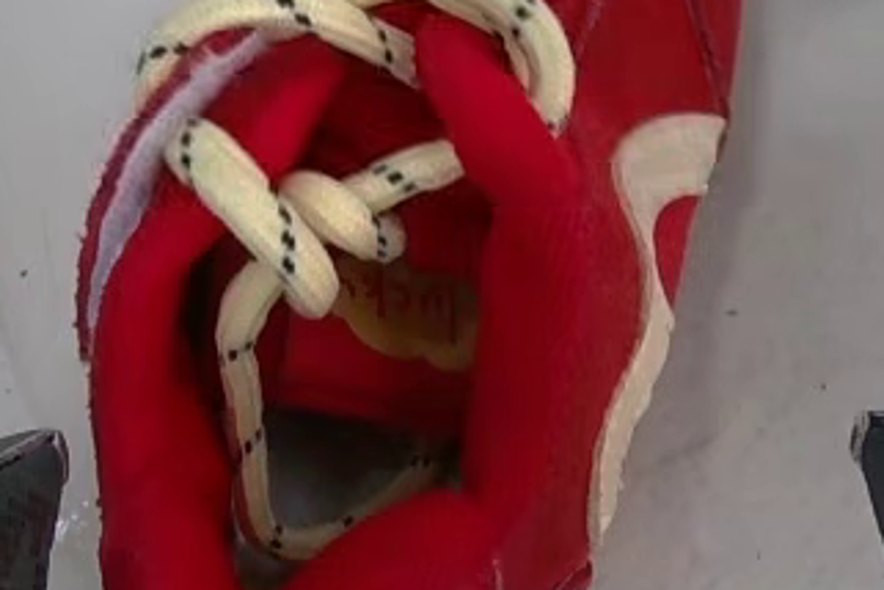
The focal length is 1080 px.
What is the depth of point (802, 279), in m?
0.157
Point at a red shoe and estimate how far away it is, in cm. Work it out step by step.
Pixel: (466, 20)
Edge pixels: (118, 146), (671, 324)
Size in pixels = sqrt((671 - 118)^2 + (324 - 146)^2) = 581 px
Real size: about 6.3 cm
Depth = focal length * real size / size in pixels = 1080 * 6.3 / 581 = 11.7 cm
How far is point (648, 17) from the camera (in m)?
0.134
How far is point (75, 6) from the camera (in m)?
0.191
